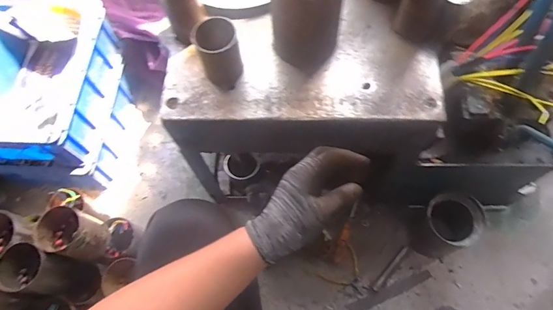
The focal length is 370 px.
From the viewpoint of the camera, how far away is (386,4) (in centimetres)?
67.7

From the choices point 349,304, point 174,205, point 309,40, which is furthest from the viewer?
point 349,304

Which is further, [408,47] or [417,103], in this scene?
[408,47]

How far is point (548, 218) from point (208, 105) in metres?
0.88

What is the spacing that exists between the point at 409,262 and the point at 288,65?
0.59 meters

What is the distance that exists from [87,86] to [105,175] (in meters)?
0.26

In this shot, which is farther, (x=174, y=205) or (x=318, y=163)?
(x=174, y=205)

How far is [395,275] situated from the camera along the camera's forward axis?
0.91m

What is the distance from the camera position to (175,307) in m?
0.42

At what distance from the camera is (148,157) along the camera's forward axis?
1093 millimetres

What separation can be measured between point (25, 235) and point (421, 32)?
0.86m

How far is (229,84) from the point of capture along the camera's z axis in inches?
24.78

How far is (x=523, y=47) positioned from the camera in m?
0.63

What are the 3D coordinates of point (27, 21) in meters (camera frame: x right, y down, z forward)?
(-0.642, -0.345, 0.962)

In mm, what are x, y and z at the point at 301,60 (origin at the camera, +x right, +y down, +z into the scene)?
(43, -163, 642)

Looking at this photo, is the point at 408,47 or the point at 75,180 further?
the point at 75,180

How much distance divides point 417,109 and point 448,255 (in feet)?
1.63

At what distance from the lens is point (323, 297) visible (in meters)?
0.90

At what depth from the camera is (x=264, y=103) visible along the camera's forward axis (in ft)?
2.01

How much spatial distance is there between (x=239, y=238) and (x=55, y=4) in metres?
0.88

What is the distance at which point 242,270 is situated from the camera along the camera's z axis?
0.44 m

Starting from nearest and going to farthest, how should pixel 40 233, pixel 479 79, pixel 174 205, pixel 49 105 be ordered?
pixel 174 205 < pixel 479 79 < pixel 40 233 < pixel 49 105

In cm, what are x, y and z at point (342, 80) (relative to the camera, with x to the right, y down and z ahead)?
(11.2, -12.6, 63.1)
